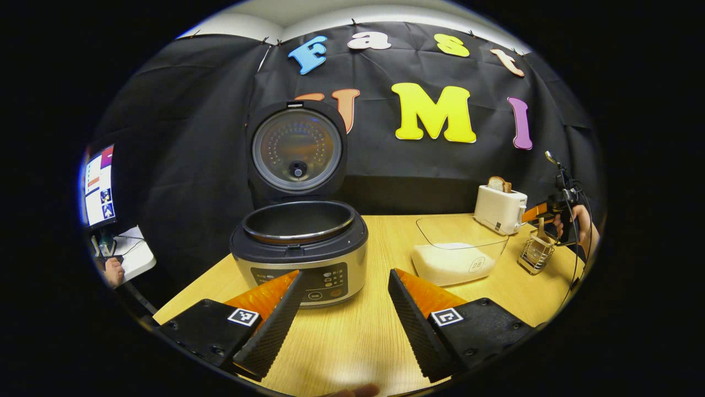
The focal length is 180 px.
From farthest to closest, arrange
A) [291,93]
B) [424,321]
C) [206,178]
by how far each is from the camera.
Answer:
[291,93] > [206,178] > [424,321]

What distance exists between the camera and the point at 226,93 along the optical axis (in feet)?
1.716

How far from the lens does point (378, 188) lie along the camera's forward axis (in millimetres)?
657

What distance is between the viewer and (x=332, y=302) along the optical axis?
19.9 centimetres

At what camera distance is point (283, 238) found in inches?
7.27

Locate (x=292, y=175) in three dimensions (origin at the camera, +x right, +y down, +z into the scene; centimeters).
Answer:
(-12.6, -6.1, 34.9)

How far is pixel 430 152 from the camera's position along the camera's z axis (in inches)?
22.61

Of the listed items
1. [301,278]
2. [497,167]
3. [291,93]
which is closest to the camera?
[301,278]

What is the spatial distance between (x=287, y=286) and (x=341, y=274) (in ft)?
0.294

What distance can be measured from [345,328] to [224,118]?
3.112 feet

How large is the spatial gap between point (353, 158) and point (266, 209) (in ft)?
1.421

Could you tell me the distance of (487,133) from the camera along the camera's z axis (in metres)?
0.471

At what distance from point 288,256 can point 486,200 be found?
627 millimetres

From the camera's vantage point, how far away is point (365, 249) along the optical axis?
218mm

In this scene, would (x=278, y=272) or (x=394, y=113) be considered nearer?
(x=278, y=272)

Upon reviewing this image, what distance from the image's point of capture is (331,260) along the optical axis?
0.578 feet

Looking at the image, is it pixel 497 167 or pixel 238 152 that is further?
pixel 238 152

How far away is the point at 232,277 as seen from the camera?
0.871 feet

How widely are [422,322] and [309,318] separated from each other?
208 mm

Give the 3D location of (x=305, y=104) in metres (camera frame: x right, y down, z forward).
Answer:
(-0.090, -0.211, 0.282)

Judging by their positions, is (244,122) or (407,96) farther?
(244,122)

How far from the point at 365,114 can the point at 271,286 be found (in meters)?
0.678

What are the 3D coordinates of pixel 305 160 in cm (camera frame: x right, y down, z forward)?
(-9.7, -9.6, 34.9)
